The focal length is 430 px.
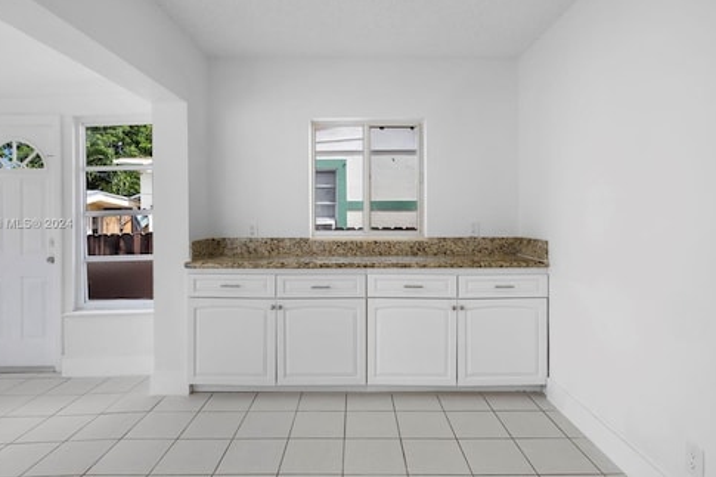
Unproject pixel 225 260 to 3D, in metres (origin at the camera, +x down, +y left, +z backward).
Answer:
(0.15, 0.92, -3.01)

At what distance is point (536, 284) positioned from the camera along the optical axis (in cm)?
288

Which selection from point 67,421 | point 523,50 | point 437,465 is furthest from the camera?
point 523,50

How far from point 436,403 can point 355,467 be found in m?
0.90

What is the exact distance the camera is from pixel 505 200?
341 cm

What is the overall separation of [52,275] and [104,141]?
1147 millimetres

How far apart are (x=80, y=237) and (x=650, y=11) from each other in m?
3.97

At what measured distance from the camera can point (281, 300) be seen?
2.91m

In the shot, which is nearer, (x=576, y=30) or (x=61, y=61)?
(x=576, y=30)

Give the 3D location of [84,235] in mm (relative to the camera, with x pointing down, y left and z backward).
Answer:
(-28, 2209, -3503)

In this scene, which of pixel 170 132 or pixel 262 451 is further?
pixel 170 132

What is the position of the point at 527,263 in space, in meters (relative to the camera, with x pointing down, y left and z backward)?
(0.16, -1.13, -2.89)

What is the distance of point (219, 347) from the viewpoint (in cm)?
292

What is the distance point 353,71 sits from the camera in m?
3.34

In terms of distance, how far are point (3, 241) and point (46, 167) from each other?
683 mm

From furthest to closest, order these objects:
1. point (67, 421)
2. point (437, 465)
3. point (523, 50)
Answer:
point (523, 50) > point (67, 421) > point (437, 465)

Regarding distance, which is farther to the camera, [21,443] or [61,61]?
[61,61]

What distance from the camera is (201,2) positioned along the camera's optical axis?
245 centimetres

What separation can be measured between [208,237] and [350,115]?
1446 millimetres

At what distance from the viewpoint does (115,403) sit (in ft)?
9.38

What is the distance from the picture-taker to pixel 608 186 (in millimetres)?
2171

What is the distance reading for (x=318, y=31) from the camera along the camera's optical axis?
2.84 m

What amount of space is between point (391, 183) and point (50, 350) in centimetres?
305
